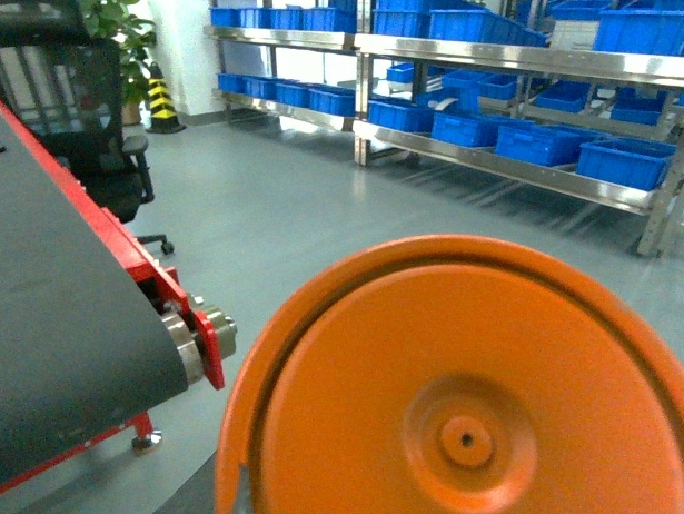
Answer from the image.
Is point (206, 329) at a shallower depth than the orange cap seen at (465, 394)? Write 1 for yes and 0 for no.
0

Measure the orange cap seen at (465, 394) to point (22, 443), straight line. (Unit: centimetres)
42.6

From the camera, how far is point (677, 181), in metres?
2.040

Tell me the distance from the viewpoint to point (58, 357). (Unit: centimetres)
42.7

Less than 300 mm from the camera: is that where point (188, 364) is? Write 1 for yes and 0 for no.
0

